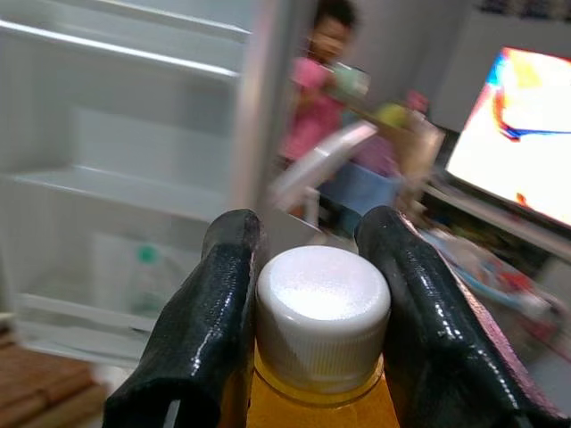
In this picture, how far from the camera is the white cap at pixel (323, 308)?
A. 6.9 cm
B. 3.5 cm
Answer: A
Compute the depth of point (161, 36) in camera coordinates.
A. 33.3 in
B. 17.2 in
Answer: B
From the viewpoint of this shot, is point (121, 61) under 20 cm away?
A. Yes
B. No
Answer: B
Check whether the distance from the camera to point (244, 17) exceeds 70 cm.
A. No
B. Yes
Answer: A
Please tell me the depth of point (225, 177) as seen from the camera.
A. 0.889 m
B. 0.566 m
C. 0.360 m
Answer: B
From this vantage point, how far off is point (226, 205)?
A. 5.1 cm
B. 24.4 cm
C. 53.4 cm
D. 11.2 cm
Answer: C
